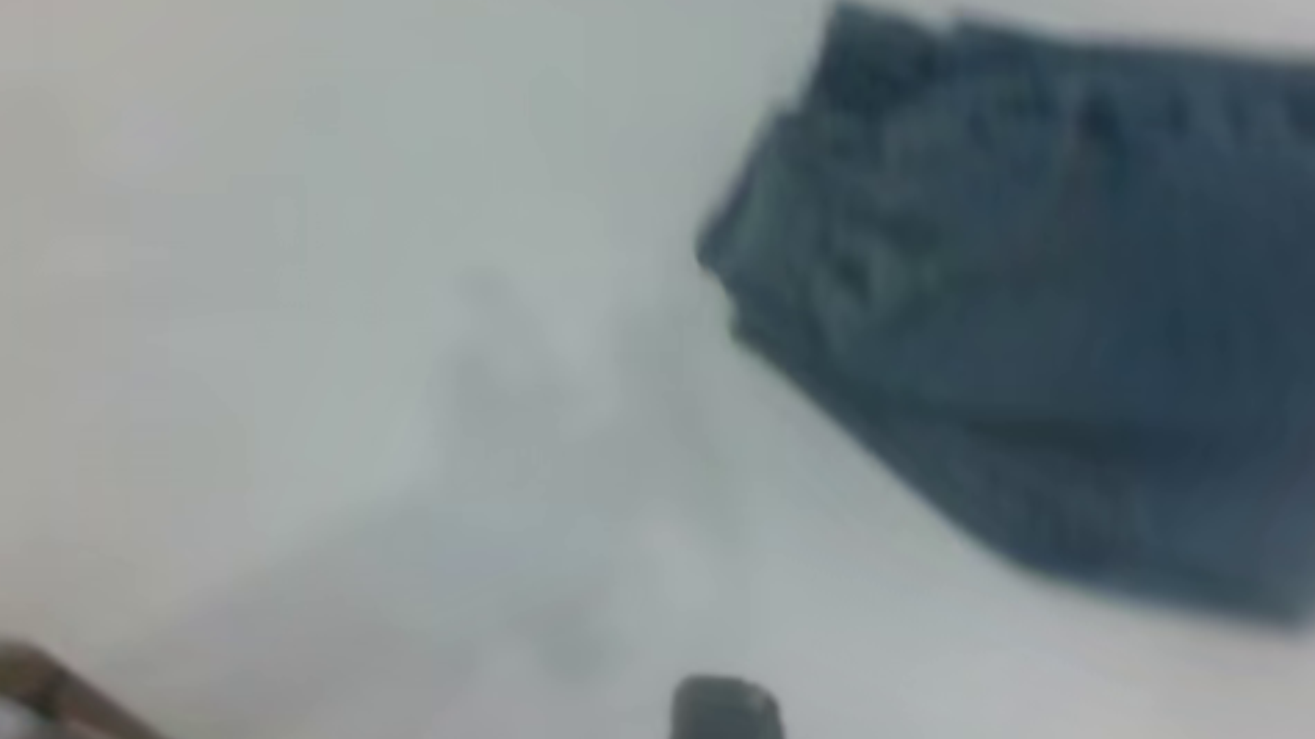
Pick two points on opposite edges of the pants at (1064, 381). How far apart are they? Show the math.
Real span ≈ 20.3 cm
Endpoints: (1028, 564), (1132, 46)
Span in pixels = √((1132 − 1028)² + (564 − 46)²) = 528 px
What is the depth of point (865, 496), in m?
0.62
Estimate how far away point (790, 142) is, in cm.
64.3
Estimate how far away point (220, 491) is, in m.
0.71
